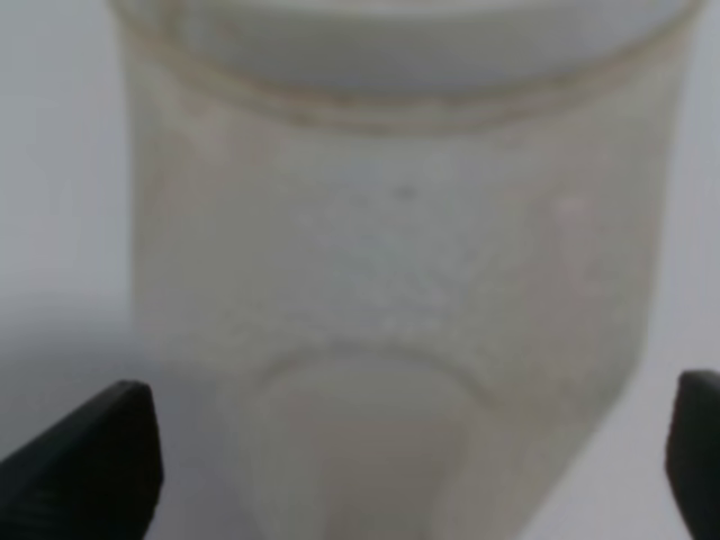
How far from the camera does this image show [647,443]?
5.31 inches

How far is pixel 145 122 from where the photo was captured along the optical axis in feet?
0.627

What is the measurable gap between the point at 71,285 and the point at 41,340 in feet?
0.050

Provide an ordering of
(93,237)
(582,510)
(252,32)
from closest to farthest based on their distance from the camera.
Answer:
(582,510)
(93,237)
(252,32)

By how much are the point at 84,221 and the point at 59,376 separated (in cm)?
4.4

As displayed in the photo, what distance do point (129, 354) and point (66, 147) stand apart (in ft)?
0.228

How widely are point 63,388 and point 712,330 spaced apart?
0.453 feet

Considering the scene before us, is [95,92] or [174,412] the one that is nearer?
[174,412]

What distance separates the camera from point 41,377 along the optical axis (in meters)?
0.139

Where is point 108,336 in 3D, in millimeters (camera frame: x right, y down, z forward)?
(-53, 15, 147)

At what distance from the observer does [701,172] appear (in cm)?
18.5

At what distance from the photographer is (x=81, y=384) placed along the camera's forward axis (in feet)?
0.457

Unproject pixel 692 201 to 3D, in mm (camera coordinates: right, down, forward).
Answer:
(86, -17, 178)

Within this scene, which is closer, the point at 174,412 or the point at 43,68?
the point at 174,412

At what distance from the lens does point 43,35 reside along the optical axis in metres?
0.204

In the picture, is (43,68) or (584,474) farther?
(43,68)

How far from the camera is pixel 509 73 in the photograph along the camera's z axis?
208 mm

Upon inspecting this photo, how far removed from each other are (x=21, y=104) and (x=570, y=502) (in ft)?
0.561

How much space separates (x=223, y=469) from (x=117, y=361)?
0.034 m

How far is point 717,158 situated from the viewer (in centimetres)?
18.8

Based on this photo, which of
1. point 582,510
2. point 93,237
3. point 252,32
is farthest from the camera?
point 252,32

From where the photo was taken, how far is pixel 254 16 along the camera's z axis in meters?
0.215

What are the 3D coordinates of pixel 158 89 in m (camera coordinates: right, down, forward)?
(-0.057, -0.050, 0.197)
